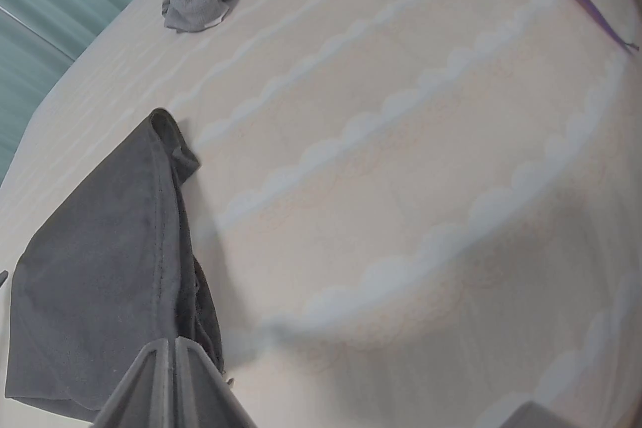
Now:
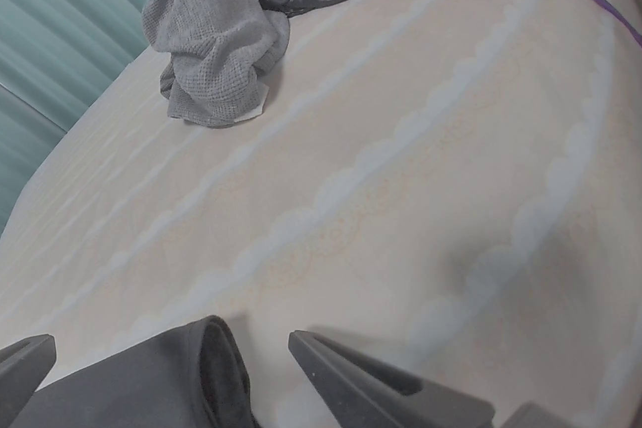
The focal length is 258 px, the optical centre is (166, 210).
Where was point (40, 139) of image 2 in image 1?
[48, 67]
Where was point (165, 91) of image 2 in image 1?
[164, 12]
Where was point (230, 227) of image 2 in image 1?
[192, 76]
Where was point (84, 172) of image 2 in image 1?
[99, 79]
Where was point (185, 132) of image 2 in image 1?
[176, 37]
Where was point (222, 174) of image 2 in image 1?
[193, 54]
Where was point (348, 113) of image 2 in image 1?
[262, 15]
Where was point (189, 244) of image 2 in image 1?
[170, 89]
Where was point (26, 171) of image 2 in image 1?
[36, 99]
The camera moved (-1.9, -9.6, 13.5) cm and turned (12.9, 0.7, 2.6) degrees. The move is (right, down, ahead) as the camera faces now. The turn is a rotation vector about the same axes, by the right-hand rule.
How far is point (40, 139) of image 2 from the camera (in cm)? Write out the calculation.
Match in image 1: (48, 67)
Lens distortion: too large to triangulate
Depth by eye: about 148.7 cm
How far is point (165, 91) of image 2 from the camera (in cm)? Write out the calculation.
Match in image 1: (164, 12)
Lens distortion: too large to triangulate
Depth by eye: about 34.8 cm
